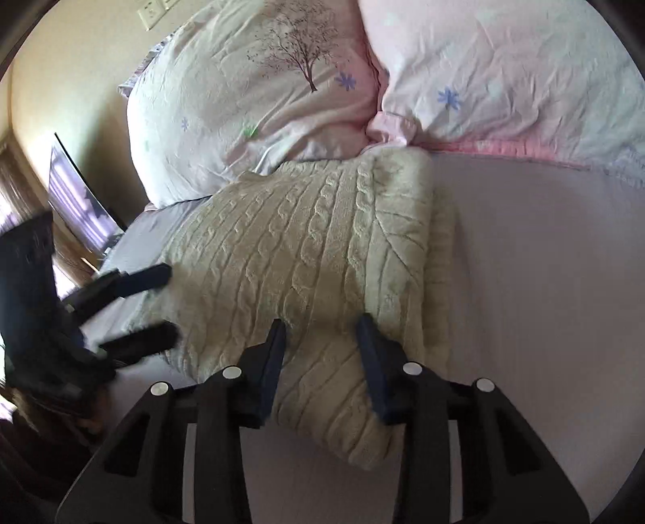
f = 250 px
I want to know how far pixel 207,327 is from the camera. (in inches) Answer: About 5.5in from the camera.
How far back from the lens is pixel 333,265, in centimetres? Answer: Its depth is about 13.0cm.
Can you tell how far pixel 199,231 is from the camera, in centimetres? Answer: I'd say 18.8cm.
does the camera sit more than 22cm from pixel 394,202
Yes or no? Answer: no
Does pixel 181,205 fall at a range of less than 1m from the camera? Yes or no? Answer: yes
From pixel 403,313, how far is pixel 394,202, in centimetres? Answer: ~6.4cm
